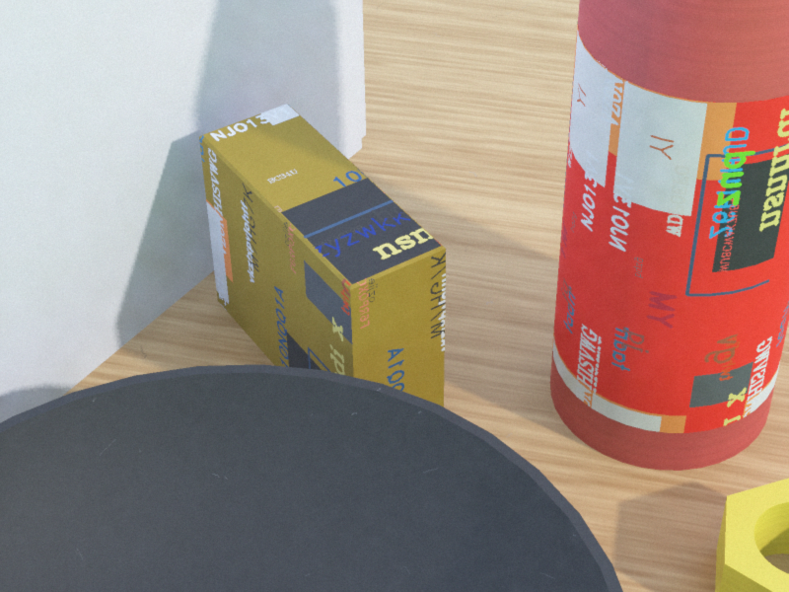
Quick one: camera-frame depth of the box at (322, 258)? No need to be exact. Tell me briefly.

About 40 centimeters.

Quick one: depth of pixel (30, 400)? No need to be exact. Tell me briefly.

About 44 centimeters.

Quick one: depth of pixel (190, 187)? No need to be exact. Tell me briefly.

About 47 centimeters.

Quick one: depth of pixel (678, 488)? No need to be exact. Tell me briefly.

About 42 centimeters.

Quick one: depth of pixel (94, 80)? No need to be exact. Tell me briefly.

About 41 centimeters.

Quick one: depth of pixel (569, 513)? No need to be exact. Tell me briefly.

About 36 centimeters.

